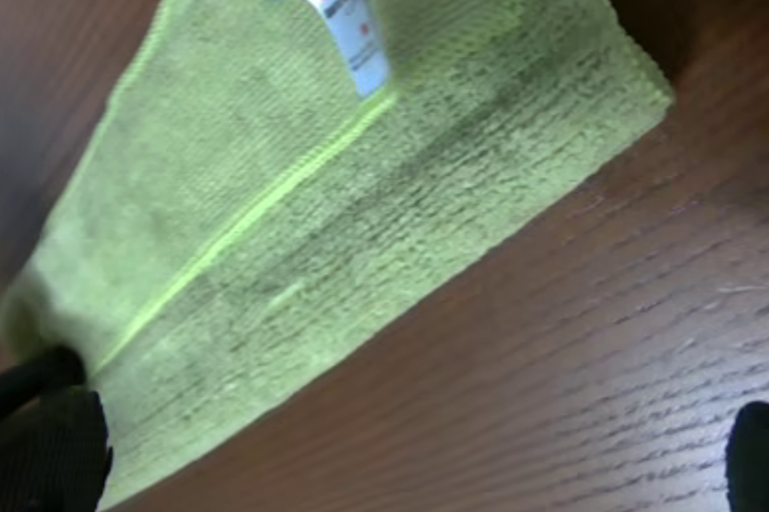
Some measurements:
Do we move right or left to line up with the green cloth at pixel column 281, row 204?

Left

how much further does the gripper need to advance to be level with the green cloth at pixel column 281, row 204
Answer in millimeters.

About 96 mm

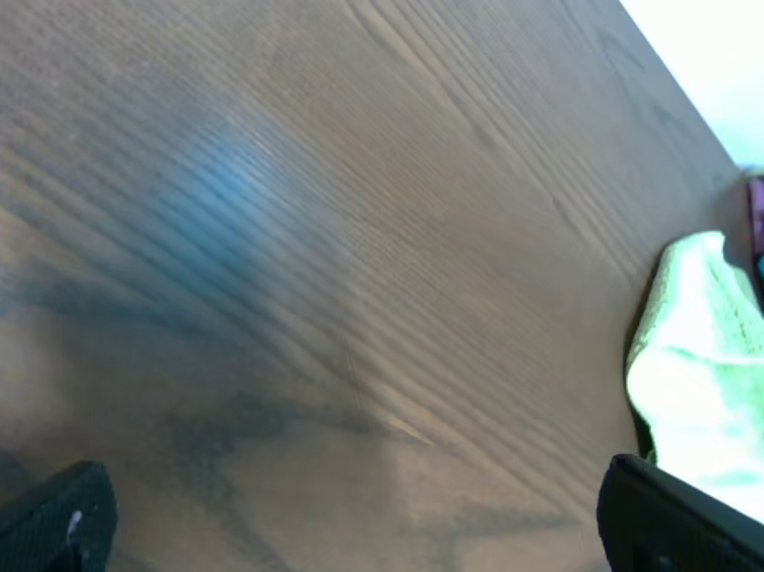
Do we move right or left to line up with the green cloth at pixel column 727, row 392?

Right

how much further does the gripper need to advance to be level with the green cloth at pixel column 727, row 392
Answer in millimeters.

About 250 mm

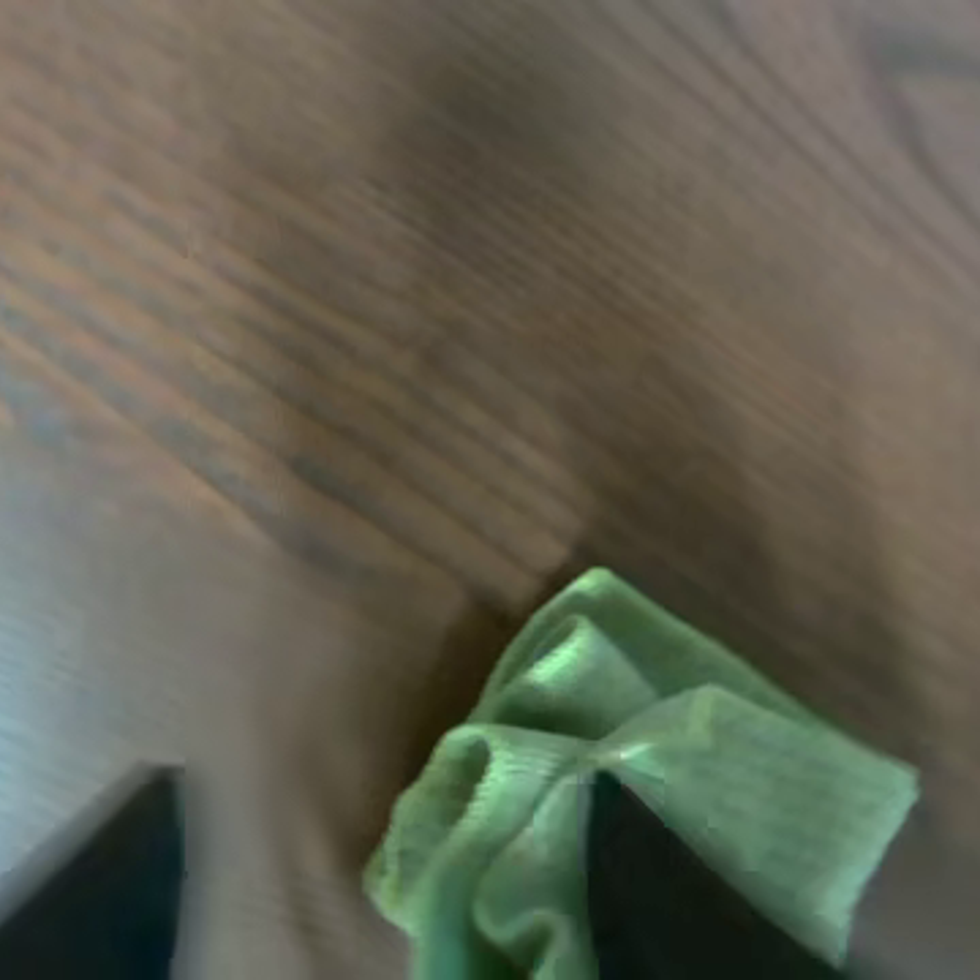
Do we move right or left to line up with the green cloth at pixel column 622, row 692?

Right

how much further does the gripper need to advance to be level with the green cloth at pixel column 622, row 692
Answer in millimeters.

About 137 mm

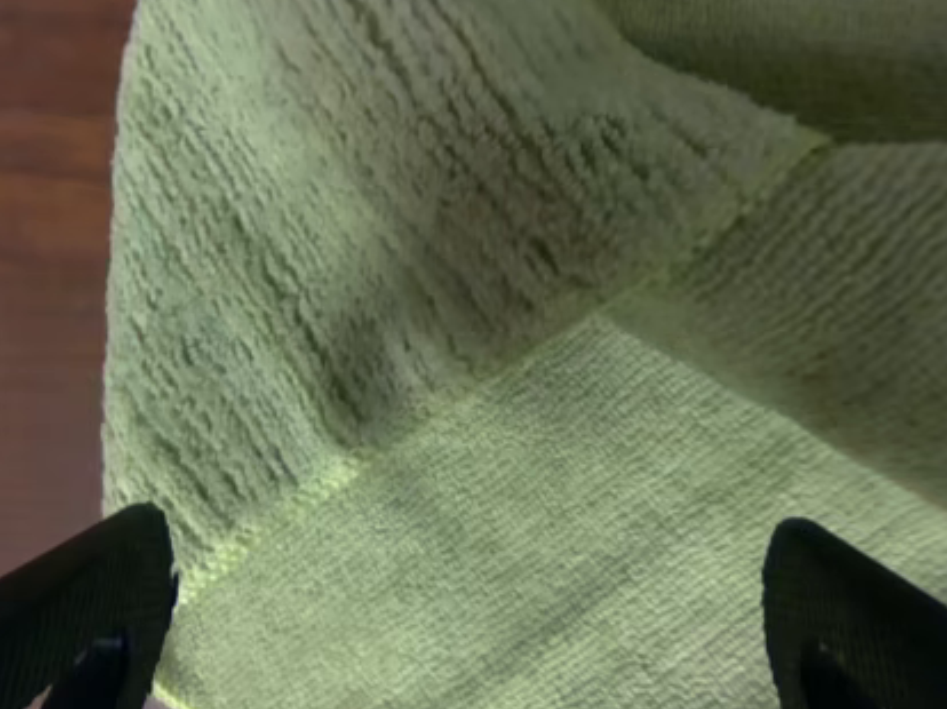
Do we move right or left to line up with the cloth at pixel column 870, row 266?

Right

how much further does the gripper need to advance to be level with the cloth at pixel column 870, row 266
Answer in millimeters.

About 19 mm

